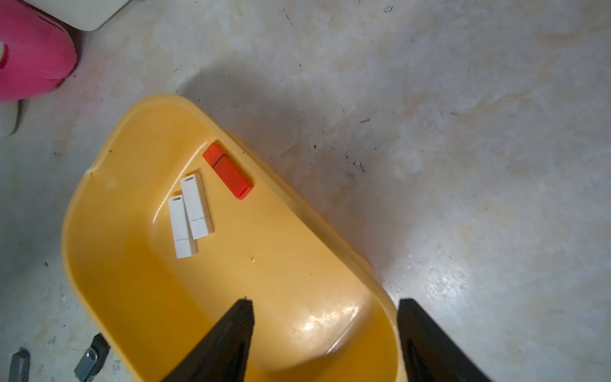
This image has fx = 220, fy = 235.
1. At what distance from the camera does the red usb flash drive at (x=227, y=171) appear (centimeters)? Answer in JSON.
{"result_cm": 20.3}
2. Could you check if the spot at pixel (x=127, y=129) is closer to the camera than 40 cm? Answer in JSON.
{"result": true}
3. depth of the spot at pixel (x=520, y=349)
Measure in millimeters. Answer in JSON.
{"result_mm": 153}
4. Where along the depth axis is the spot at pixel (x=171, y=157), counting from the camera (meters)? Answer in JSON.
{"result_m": 0.213}
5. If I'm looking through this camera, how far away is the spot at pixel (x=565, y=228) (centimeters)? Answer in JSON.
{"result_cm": 14.5}
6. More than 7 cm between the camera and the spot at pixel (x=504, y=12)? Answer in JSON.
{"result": true}
